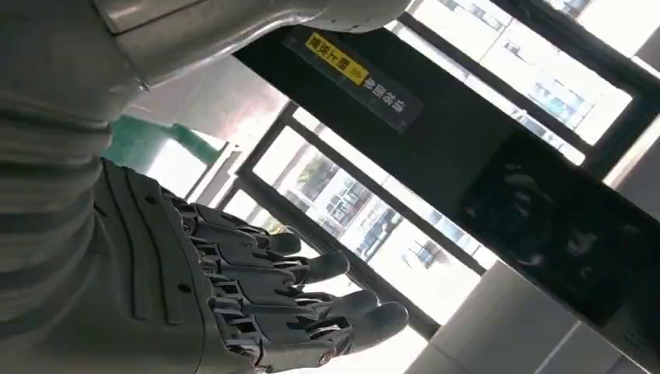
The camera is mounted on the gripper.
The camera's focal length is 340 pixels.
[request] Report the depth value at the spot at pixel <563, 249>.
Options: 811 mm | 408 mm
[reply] 408 mm
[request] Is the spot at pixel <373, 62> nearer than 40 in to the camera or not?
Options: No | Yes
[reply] Yes
